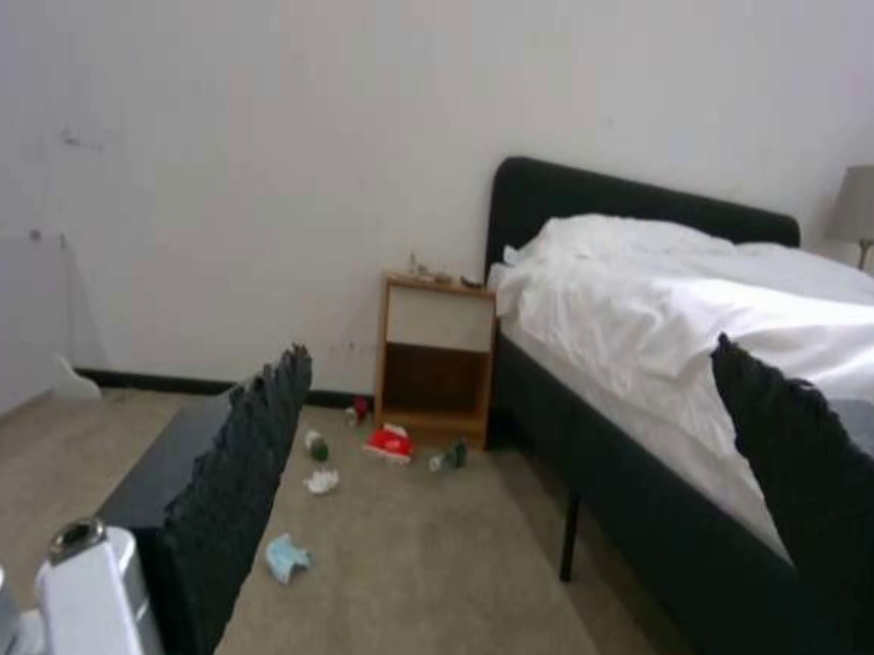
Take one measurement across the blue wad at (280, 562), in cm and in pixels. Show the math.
Physical size ≈ 7.9 cm
Edges: (270, 573), (297, 546)
Size in pixels = sqrt((297 - 270)^2 + (573 - 546)^2) = 38 px
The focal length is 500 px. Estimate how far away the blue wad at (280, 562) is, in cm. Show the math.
Depth = focal length * physical size / size in pixels = 500 * 7.9 / 38 = 103.9 cm
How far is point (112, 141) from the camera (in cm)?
171.5
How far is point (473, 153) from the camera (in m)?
1.97
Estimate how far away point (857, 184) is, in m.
2.21
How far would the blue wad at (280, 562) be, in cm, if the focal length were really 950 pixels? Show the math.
Depth = focal length * physical size / size in pixels = 950 * 7.9 / 38 = 197.5 cm
